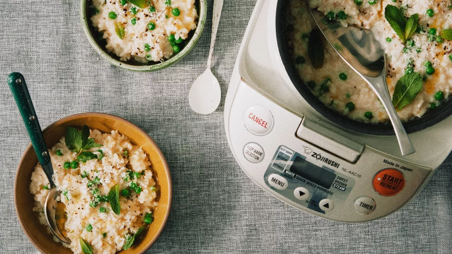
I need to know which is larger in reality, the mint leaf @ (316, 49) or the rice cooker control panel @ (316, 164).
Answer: The rice cooker control panel, by longest dimension.
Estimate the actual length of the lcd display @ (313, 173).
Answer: I make the lcd display @ (313, 173) about 5 centimeters.
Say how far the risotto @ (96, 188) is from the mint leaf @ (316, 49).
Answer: Roughly 32 centimeters.
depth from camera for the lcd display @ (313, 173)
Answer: 50 centimeters, roughly.
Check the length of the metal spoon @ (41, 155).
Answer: Maybe 21 centimeters.
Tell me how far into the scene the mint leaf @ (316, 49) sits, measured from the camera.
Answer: It's 48 centimeters away.
